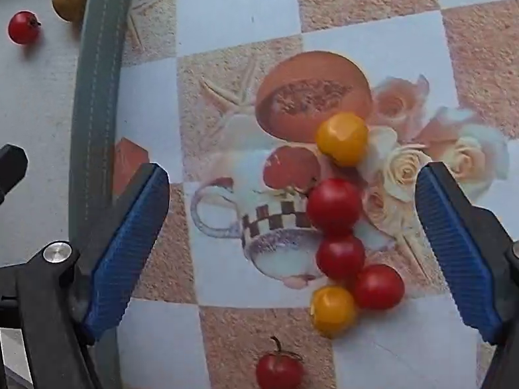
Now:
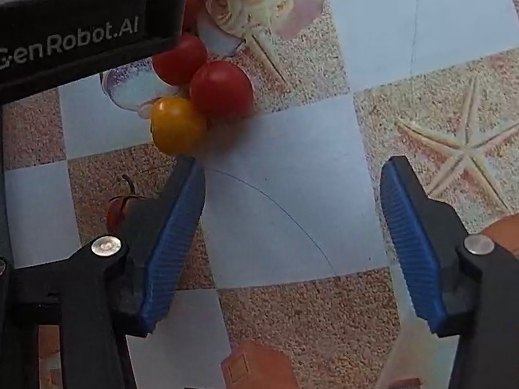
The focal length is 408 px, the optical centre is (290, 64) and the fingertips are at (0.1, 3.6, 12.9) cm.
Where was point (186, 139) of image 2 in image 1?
[341, 326]
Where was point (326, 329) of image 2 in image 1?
out of view
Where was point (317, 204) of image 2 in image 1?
[434, 361]
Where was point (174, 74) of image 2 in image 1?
[336, 271]
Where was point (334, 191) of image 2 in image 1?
[450, 351]
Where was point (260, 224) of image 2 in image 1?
[386, 373]
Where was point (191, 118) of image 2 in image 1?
[348, 309]
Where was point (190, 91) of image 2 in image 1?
[351, 289]
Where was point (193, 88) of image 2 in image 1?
[356, 290]
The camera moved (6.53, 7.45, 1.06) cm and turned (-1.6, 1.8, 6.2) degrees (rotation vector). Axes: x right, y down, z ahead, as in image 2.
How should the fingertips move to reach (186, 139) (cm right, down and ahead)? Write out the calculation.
Match in image 1: (341, 326)
Lens distortion: too large to triangulate
Depth ~ 13.6 cm
Right of the camera ~ -3.6 cm
Down from the camera ~ 2.6 cm
Offset = (right, down, depth) - fingertips = (-3.6, 2.6, 13.6) - (0.1, 3.6, 12.9) = (-3.7, -1.0, 0.7) cm
Between the fingers? maybe
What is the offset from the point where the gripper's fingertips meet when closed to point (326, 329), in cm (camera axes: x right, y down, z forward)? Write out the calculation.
Match in image 1: out of view, so can't triangulate
Depth ~ 12.5 cm
Right of the camera ~ 1.3 cm
Down from the camera ~ 9.6 cm
Offset = (right, down, depth) - fingertips = (1.3, 9.6, 12.5) - (0.1, 3.6, 12.9) = (1.2, 6.0, -0.4) cm
Between the fingers? no
